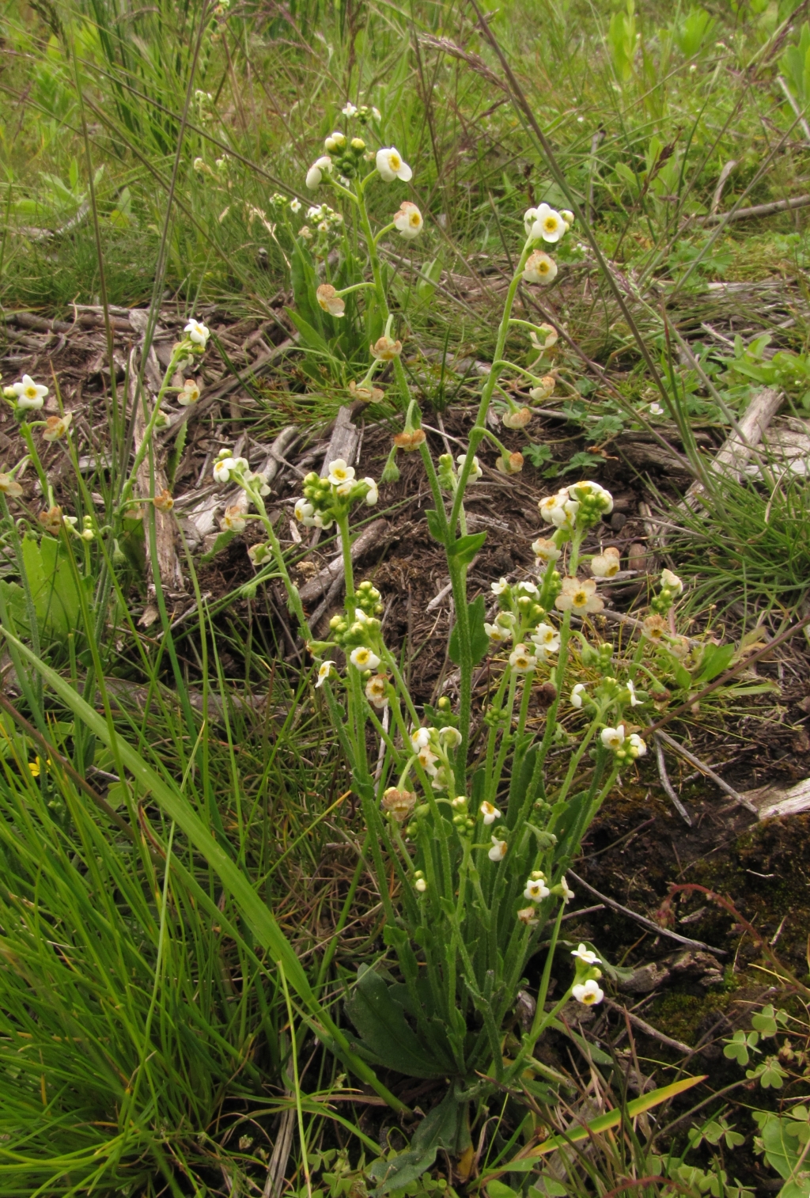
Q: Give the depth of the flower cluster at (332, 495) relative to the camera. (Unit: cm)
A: 27.4 cm
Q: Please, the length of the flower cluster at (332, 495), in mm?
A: 23 mm
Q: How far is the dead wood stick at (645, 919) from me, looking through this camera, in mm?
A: 347 mm
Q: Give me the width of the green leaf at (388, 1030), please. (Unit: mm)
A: 16 mm
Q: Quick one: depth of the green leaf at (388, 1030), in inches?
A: 12.2 in
